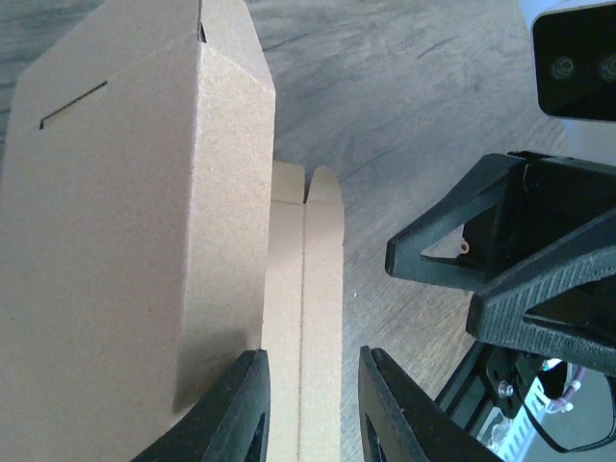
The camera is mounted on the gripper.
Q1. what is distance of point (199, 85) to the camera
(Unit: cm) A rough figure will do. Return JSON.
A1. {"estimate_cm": 9}

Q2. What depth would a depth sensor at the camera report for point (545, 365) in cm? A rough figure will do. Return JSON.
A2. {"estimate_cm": 42}

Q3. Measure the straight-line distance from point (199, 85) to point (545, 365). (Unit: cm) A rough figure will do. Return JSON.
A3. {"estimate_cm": 47}

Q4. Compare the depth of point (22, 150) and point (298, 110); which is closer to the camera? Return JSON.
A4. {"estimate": "point (22, 150)"}

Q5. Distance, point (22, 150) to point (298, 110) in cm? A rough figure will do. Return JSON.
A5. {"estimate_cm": 17}

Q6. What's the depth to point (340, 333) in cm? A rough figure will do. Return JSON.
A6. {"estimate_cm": 27}

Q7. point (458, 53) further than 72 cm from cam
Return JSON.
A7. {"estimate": false}

